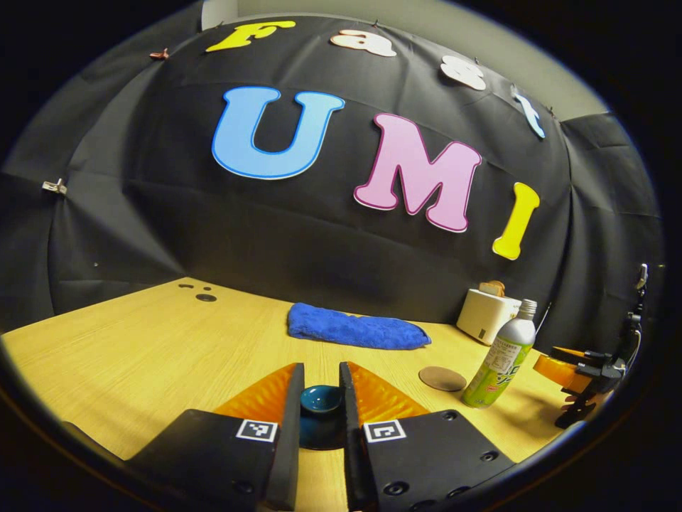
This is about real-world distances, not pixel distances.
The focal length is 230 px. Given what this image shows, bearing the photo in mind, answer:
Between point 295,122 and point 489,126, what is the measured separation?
2.211ft

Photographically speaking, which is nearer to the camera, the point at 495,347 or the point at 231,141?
the point at 495,347

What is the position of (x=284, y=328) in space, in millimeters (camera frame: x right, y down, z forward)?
(-116, 173, 441)

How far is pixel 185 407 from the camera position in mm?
135

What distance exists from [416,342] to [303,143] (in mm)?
600

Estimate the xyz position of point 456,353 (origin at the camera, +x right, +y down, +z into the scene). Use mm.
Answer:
(272, 252, 432)

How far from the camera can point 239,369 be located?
246 mm

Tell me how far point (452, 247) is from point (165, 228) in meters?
0.822

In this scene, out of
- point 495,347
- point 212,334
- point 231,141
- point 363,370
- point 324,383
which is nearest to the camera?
point 363,370

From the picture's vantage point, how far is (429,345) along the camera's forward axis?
46.9cm

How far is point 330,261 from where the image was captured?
57.7 centimetres

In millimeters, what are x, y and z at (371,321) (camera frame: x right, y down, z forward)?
(77, 184, 540)

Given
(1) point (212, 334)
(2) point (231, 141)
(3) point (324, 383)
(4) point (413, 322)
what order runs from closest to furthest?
(3) point (324, 383) → (1) point (212, 334) → (2) point (231, 141) → (4) point (413, 322)

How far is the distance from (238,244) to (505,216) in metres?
0.818

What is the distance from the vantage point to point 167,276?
21.17 inches

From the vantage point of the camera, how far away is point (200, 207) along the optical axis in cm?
50.6

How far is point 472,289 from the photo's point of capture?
63.7 centimetres

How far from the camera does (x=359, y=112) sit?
0.509m

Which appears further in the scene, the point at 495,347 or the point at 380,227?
the point at 380,227

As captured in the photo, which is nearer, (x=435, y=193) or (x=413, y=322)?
(x=435, y=193)

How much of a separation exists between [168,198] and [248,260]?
0.317 meters

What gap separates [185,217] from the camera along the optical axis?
505 millimetres
